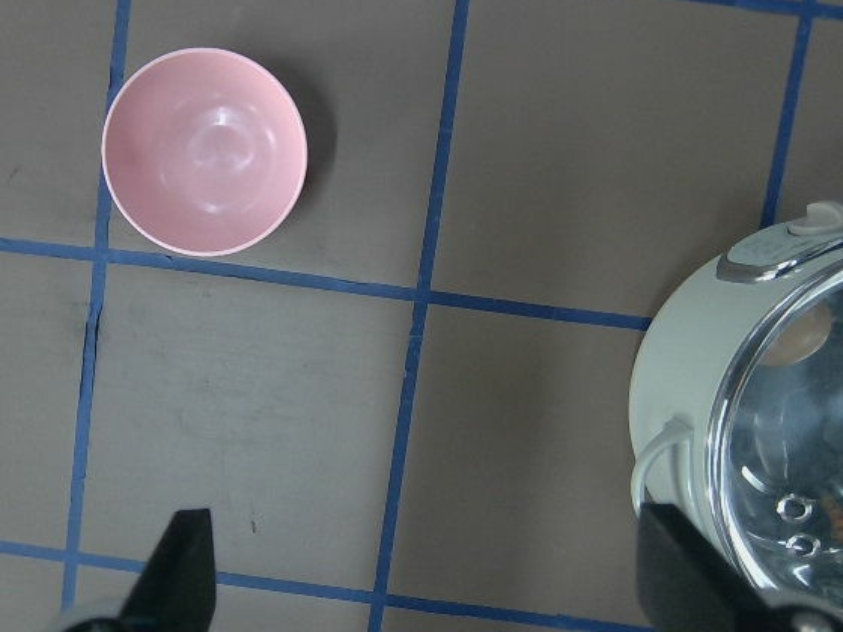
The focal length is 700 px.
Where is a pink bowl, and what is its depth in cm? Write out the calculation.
Location: (202, 146)
Edge pixels: (204, 48), (204, 255)
Apparent span = 255 - 48 = 207 px
Real span ≈ 13.5 cm
Distance = focal length × real span / apparent span = 700 × 13.5 / 207 = 45.7 cm
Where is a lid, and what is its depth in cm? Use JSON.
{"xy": [777, 432], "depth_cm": 47.7}
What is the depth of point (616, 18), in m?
0.496
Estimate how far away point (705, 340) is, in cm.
41.8
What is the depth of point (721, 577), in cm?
11.5
